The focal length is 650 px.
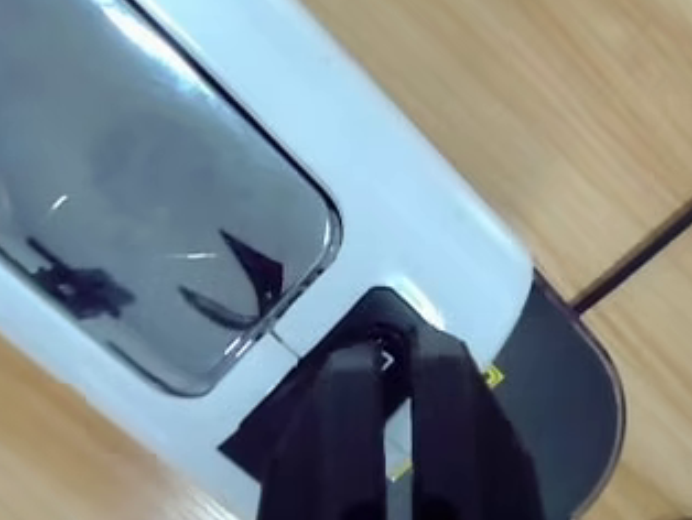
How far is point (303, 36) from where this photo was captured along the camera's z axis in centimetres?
13.4

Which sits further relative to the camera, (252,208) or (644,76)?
(644,76)

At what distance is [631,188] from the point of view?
0.345 meters

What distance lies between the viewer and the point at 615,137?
13.51 inches

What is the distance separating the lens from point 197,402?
0.129 meters

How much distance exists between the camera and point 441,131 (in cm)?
34.1

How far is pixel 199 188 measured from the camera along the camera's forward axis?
125 mm

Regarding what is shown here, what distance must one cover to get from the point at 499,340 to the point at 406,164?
0.041 m

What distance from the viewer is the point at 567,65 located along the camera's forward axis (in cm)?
34.0

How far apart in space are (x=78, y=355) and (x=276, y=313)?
4.1 cm

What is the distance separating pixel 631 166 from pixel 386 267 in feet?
0.860

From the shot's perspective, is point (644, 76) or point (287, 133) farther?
point (644, 76)

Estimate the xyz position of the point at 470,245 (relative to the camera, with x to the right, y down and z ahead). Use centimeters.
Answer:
(2.5, -0.3, 13.5)

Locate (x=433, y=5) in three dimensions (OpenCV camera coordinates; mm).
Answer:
(42, -119, 337)

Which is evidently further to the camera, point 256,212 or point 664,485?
point 664,485

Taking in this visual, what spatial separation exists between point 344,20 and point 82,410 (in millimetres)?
237

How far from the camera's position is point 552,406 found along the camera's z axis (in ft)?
0.593

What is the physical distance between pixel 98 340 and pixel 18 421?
26.1cm

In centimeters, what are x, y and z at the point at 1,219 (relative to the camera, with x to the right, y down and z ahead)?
(-6.3, -0.7, 12.7)

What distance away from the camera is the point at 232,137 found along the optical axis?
0.413 ft

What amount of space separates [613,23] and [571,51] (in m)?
0.024
